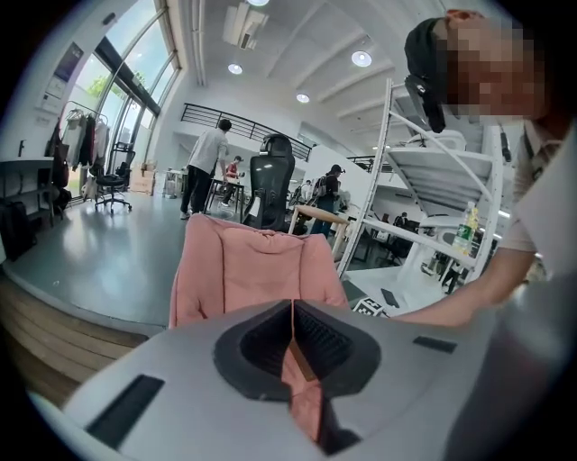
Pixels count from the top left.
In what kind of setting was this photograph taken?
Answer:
A bright, high-ceilinged indoor workspace
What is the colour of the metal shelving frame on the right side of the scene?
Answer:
White
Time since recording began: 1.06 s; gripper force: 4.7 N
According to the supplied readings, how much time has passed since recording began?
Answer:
1.06 s
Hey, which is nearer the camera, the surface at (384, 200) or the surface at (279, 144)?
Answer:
the surface at (279, 144)
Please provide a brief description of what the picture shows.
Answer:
A wide-angle view past a grey and black gripper shows a padded pink seat, a white metal shelving frame, a person leaning in at the right, and several people standing farther back in a large room.
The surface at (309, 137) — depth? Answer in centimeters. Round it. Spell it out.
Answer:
five hundred sixty-seven centimetres
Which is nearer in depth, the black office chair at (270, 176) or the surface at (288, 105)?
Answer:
the black office chair at (270, 176)
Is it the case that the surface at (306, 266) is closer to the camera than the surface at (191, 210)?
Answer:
yes
